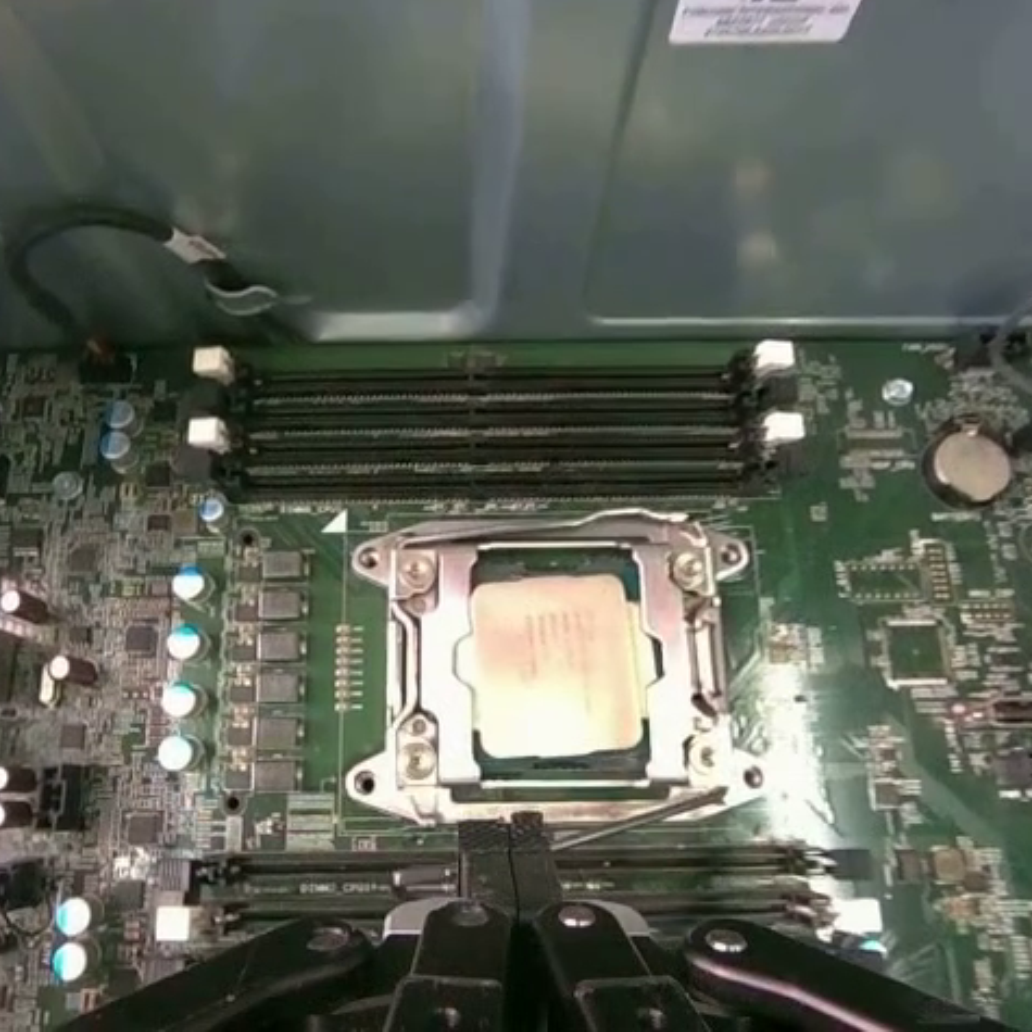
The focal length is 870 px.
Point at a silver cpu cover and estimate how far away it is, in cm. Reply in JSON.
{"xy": [548, 668], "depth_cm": 20.8}
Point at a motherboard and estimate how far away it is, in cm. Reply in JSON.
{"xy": [340, 602], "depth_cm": 22.1}
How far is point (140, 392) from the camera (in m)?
0.24
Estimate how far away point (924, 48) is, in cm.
15.0
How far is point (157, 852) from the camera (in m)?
0.20
